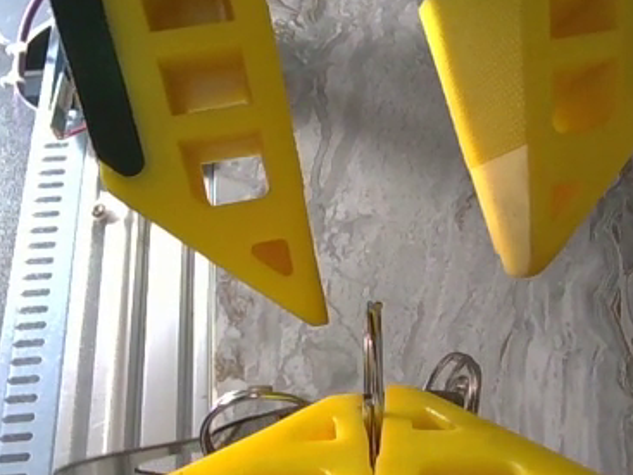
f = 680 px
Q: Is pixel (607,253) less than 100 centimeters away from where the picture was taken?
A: Yes.
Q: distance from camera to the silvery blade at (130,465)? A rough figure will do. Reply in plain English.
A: Somewhere near 41 centimeters.
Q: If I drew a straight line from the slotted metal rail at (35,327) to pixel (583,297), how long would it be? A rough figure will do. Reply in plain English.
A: Roughly 35 centimeters in a straight line.
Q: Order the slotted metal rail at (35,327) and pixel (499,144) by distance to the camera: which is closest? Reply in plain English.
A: Pixel (499,144), it seems.
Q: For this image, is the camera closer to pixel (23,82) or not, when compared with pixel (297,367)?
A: No.
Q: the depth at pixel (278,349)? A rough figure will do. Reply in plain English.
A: Roughly 43 centimeters.
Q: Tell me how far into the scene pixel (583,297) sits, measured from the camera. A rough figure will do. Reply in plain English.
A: 43 centimeters or so.
